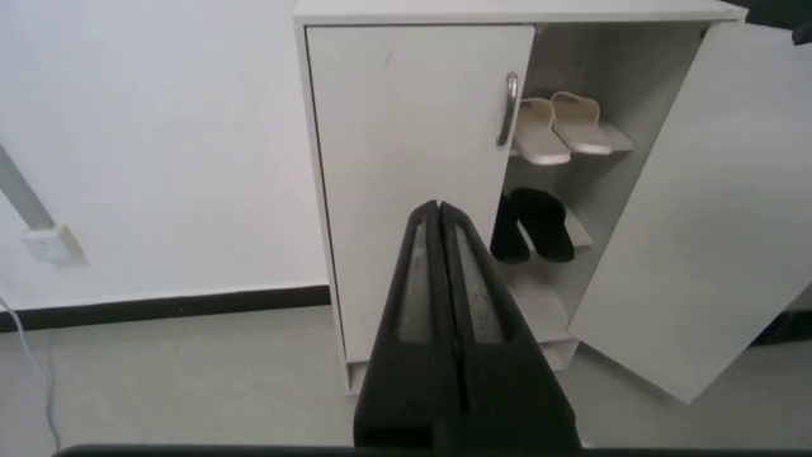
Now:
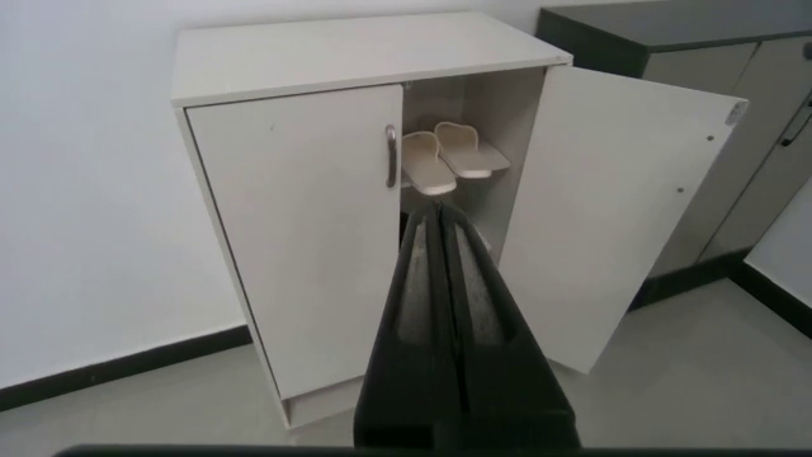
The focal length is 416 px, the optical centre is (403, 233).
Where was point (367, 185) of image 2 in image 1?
[476, 141]
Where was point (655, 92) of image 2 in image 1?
out of view
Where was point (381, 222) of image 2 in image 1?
[483, 186]
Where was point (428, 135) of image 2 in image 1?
[543, 102]
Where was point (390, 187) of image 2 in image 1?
[500, 145]
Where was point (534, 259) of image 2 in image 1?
[646, 259]
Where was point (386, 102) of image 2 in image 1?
[513, 45]
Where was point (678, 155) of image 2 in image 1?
out of view
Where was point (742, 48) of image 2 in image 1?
out of view
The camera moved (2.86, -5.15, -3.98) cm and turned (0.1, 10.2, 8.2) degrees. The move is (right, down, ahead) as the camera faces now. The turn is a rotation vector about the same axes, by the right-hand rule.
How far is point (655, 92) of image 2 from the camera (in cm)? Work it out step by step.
Same point in image 1: out of view, so can't triangulate
Depth ≈ 50.8 cm
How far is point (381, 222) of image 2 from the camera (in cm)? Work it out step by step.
Same point in image 1: (483, 186)
Lens distortion: small
Without the rotation = (483, 186) rotated by (-0.1, -10.2, -8.2) degrees = (401, 182)
Shift in y = 182 - 222 = -40 px
Pixels from centre = 182 - 233 = -51 px
Depth = (focal length · move down - pixels from centre · move ahead) / shift = (416 · (-5.15) - (-51) · (-3.98)) / (-40) = (-2142.4 - 202.98) / (-40) = -2345.38 / (-40) = 58.6 cm
